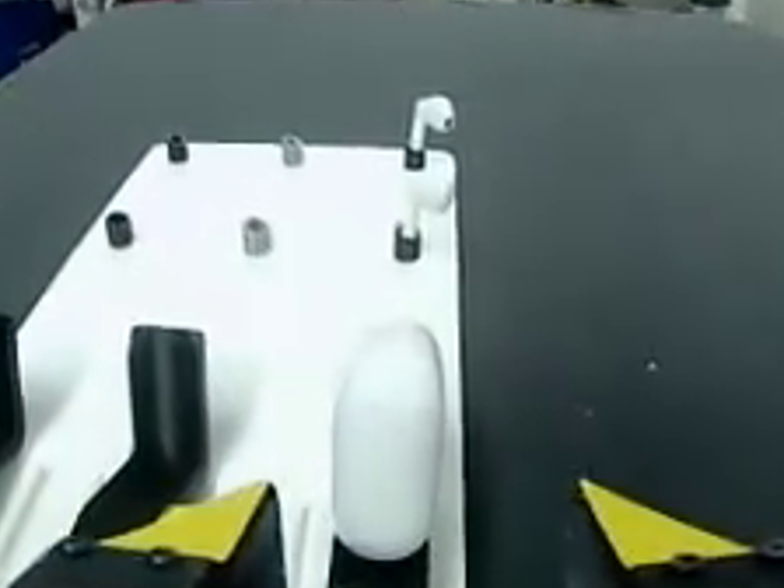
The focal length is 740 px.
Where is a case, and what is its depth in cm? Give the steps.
Position in the image: (386, 435)
Edge pixels: (330, 442), (442, 442)
Apparent span = 442 - 330 = 112 px
Real span ≈ 2.3 cm
Depth = focal length * real span / apparent span = 740 * 2.3 / 112 = 15.2 cm
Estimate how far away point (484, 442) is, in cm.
22.1
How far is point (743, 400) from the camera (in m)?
0.237
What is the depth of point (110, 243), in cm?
28.7
